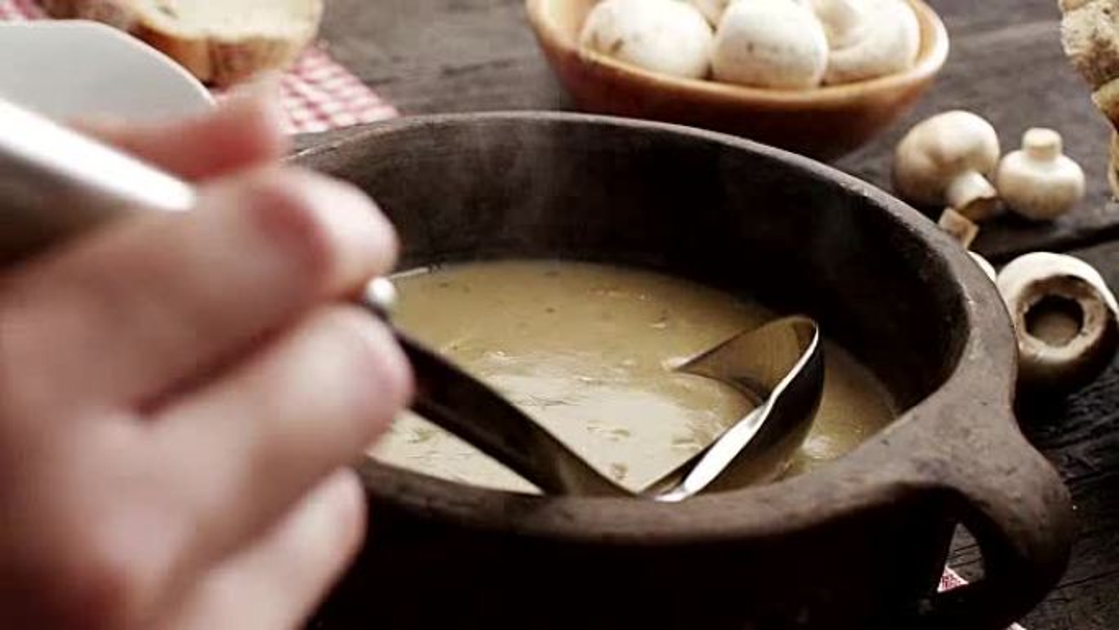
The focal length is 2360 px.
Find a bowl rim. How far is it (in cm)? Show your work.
Position in the image: (768, 499)
Opposite edges: (360, 465), (1013, 387)
Span in the image = √((1013 − 360)² + (465 − 387)²) = 658 px
Real span ≈ 17.1 cm
Distance = focal length × real span / span in the image = 2360 × 17.1 / 658 = 61.3 cm
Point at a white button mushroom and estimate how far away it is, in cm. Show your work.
Position in the image: (949, 164)
Opposite edges: (898, 144), (997, 193)
Span in the image = √((997 − 898)² + (193 − 144)²) = 110 px
Real span ≈ 4.9 cm
Distance = focal length × real span / span in the image = 2360 × 4.9 / 110 = 105.1 cm
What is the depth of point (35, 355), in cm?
46.3
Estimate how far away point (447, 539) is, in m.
0.596
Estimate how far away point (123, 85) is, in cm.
92.0
